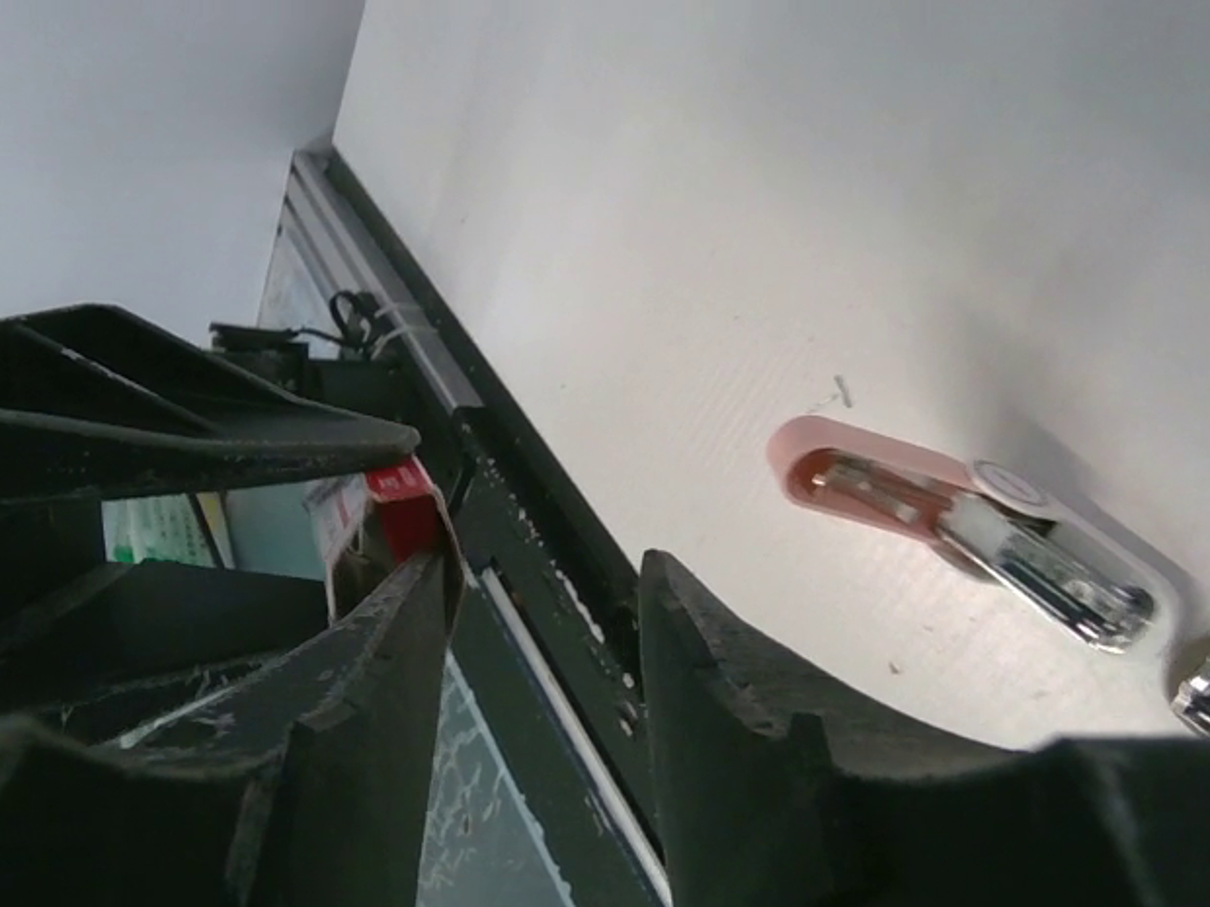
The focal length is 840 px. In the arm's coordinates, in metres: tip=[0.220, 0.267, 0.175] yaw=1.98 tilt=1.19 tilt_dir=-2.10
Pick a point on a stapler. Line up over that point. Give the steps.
Stapler: pixel (967, 527)
Going straight down, the gripper lands at: (980, 517)
Error right in the image ≈ -0.005 m
Error up in the image ≈ -0.003 m
Image right, in the arm's axes = (cos(yaw), sin(yaw)) = (cos(1.98), sin(1.98)) = (-0.398, 0.917)
Image up, in the arm's axes = (-sin(yaw), cos(yaw)) = (-0.917, -0.398)
Move = error right × image right + error up × image up = -0.005 × (-0.398, 0.917) + (-0.003) × (-0.917, -0.398) = (0.005, -0.003) m
Goal = tip + move = (0.220, 0.267) + (0.005, -0.003) = (0.225, 0.264) m
Length of the move = √(0.005² + (-0.003)²) = 0.006 m
Lined up before moving (within 0.02 m)? 0.006 < 0.02, so yes
